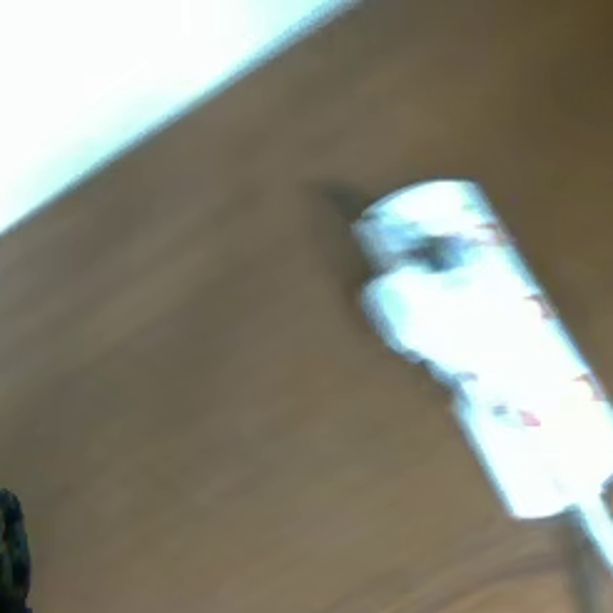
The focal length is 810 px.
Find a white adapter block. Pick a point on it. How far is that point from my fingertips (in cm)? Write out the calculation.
Where the fingertips would meet: pixel (392, 538), depth: about 9.5 cm
White adapter block: pixel (454, 297), depth: about 44.1 cm
Forward = object depth - fingertip depth = 44.1 - 9.5 = 34.6 cm
Right of the fingertips: about 3.3 cm
Down from the fingertips: about -0.4 cm
Distance = sqrt(forward^2 + right^2 + down^2) = sqrt(34.6^2 + 3.3^2 + (-0.4)^2) = 34.8 cm
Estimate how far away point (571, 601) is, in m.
0.416
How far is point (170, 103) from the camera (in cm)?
63.1
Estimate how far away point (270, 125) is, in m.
0.606
